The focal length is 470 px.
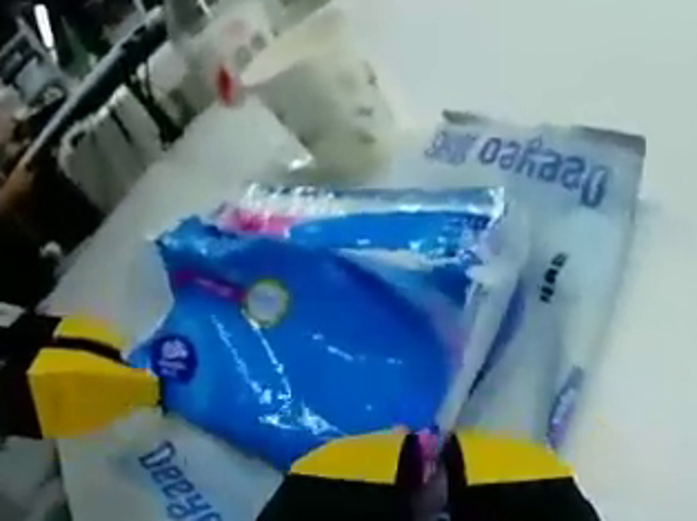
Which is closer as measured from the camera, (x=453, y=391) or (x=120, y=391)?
(x=453, y=391)

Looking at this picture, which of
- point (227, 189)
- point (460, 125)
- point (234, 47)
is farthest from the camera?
point (227, 189)

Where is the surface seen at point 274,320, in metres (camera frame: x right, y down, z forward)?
(-0.026, 0.021, 0.164)

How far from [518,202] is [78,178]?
1.906 metres

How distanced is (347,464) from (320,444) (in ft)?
0.164

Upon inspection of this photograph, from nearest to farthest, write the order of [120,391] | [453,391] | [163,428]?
[453,391], [120,391], [163,428]

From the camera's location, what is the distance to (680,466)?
0.319ft

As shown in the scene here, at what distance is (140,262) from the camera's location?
1.290ft

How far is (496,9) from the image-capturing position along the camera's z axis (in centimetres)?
32.4

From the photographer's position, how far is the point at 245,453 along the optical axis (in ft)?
0.520

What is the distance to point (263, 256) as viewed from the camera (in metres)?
0.169

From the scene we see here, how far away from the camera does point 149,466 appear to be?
0.158 meters

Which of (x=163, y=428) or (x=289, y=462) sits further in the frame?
(x=163, y=428)

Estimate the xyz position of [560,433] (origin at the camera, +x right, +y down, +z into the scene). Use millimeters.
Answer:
(60, 53, 123)

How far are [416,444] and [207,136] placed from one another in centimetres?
47.6

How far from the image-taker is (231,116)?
502 millimetres

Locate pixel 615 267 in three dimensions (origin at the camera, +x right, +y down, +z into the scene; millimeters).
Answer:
(89, 4, 139)

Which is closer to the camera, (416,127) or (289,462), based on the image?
(289,462)

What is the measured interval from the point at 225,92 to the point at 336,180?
93mm

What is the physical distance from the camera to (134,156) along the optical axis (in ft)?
5.383

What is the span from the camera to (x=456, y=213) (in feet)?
0.492

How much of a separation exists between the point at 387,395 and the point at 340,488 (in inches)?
2.20

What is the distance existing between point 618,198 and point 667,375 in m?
0.065
